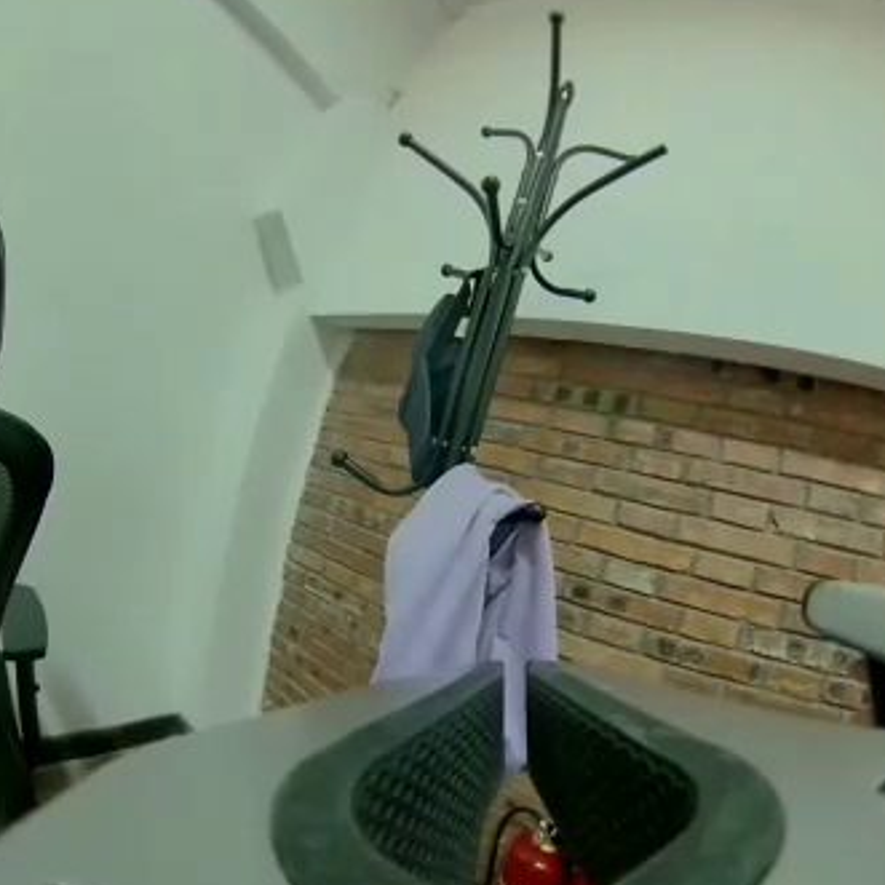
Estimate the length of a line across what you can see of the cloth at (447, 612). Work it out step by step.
Physical size ~ 16.6 cm
Opposite edges: (387, 607), (554, 623)
Size in the image = sqrt((554 - 387)**2 + (623 - 607)**2) = 168 px
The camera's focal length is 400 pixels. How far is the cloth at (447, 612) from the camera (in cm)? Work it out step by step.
Depth = focal length * physical size / size in the image = 400 * 16.6 / 168 = 39.5 cm
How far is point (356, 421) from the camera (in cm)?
110.7
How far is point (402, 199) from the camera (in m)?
1.018
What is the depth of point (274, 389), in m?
1.016
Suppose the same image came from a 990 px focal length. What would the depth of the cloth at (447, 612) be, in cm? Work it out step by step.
Depth = focal length * physical size / size in the image = 990 * 16.6 / 168 = 97.8 cm
